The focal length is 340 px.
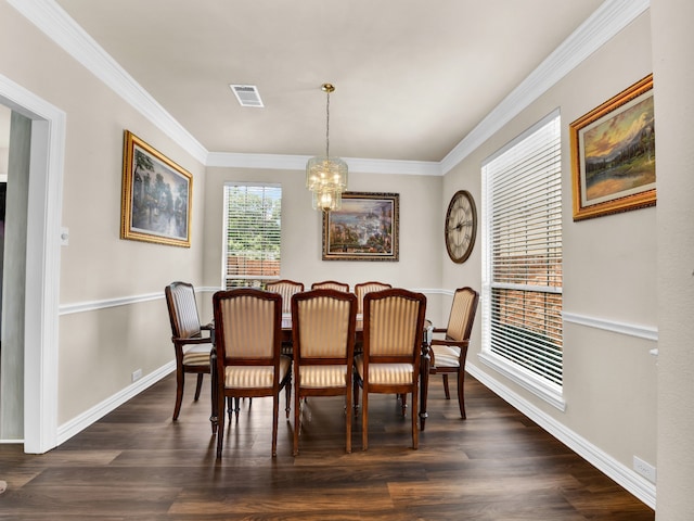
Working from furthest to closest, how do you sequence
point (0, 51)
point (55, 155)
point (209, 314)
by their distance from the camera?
point (209, 314) > point (55, 155) > point (0, 51)

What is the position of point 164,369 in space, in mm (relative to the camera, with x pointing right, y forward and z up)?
(-2043, 3824, -1218)

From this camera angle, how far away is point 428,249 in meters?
5.19

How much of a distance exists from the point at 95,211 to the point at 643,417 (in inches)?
152

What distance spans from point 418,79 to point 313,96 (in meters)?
0.95

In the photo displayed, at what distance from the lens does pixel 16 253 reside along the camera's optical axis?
2.31m

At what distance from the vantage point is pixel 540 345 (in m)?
2.86

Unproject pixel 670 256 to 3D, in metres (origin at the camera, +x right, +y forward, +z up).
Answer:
(0.73, 0.77, 0.01)

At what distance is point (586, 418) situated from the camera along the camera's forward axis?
7.39 ft

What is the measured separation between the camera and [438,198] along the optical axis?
5234 millimetres

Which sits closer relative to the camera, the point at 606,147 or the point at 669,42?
the point at 669,42

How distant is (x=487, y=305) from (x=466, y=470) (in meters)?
2.10

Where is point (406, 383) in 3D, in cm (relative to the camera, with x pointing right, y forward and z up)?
(40, 232, -84)

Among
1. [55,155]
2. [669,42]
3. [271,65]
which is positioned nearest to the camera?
[669,42]

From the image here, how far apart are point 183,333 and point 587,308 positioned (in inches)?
120

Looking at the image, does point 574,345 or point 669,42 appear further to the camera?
point 574,345

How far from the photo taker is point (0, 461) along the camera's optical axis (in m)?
2.08

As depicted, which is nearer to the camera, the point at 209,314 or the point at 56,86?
the point at 56,86

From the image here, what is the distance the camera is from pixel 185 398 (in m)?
3.18

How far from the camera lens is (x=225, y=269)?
195 inches

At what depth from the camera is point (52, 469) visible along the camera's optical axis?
2.04 metres

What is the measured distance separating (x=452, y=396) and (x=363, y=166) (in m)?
3.32

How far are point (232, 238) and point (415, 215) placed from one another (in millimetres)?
2751
